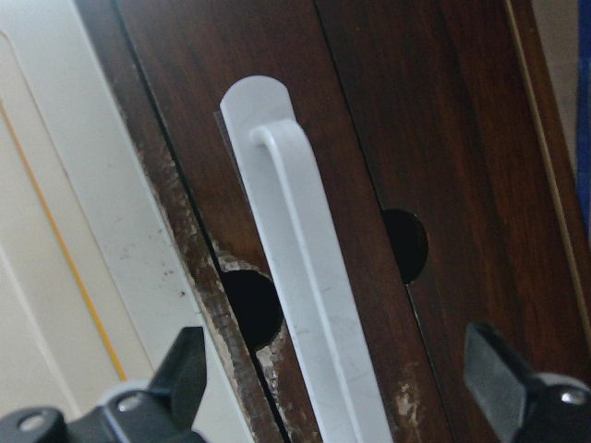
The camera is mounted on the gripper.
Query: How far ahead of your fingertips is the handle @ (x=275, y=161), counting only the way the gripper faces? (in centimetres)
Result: ~1.0 cm
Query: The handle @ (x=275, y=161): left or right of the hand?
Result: left
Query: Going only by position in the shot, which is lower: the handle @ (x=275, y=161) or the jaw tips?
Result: the jaw tips
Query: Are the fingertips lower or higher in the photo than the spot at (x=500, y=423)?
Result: higher
